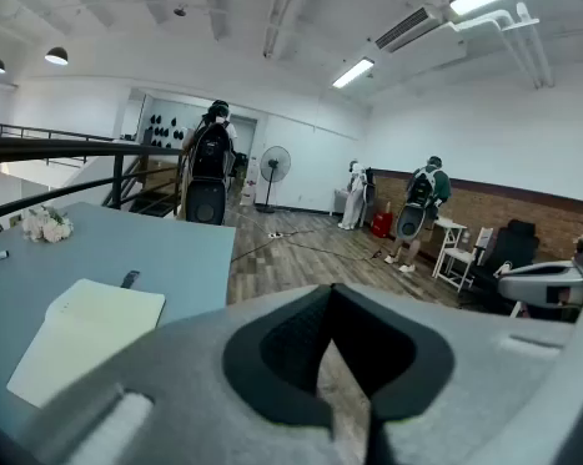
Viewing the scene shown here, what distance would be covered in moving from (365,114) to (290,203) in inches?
120.22

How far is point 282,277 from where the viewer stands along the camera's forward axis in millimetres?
1890

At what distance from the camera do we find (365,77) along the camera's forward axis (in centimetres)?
276.8

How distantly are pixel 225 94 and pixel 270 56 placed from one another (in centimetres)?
129.4

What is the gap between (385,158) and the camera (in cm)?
352.0

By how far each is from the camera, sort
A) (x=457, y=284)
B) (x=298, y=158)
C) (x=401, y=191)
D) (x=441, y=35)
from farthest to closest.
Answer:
(x=298, y=158) → (x=401, y=191) → (x=457, y=284) → (x=441, y=35)

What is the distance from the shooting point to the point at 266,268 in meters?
2.004

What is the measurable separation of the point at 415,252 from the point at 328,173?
9.568ft

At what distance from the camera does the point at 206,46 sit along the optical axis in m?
2.768

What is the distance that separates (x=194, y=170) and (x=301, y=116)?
3328mm

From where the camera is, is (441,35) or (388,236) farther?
(388,236)

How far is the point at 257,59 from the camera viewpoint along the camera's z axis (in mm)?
3093

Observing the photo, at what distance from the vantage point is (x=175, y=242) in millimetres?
628

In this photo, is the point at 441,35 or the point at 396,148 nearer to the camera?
the point at 441,35

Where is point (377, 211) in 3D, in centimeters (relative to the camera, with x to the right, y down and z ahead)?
(186.4, -42.2, 379.4)

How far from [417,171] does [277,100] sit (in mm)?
3348

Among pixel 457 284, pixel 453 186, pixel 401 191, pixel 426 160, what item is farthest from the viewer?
pixel 401 191

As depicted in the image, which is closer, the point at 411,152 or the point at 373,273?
the point at 373,273

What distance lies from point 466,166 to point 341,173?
2896mm

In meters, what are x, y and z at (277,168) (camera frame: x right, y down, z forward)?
(-0.328, -1.359, 3.944)

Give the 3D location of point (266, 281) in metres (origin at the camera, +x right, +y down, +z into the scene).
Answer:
(-0.235, 0.452, 1.796)

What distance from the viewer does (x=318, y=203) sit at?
4.591 metres

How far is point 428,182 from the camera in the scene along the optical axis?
173.1 centimetres
